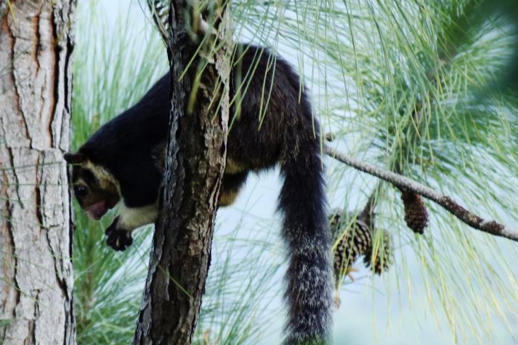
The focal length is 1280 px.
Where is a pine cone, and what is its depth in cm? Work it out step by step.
Pixel: (348, 241)
Opposite edges: (345, 272), (349, 218)
Apparent size = sqrt((349 - 345)**2 + (272 - 218)**2) = 54 px
Physical size ~ 6.5 cm
Distance = focal length * physical size / apparent size = 1280 * 6.5 / 54 = 154.1 cm
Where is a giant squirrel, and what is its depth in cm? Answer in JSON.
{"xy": [302, 211], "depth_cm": 142.6}
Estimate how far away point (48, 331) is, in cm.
127.2
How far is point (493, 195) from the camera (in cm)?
143.1
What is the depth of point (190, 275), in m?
1.155
